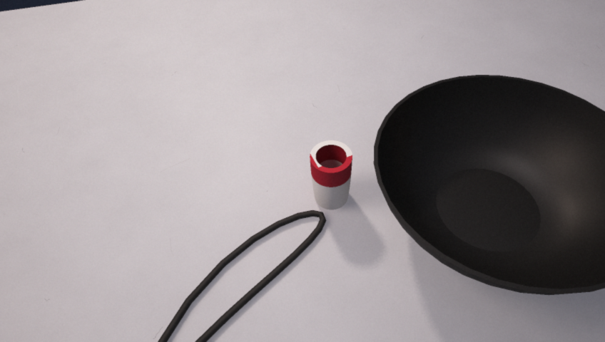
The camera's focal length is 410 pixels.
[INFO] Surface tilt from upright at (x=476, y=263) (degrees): 54 deg
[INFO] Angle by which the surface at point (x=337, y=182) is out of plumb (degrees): 1 deg
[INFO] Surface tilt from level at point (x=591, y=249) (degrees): 47 deg
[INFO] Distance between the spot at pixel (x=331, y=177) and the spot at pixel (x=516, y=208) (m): 0.16 m
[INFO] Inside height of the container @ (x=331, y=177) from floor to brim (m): 0.05 m
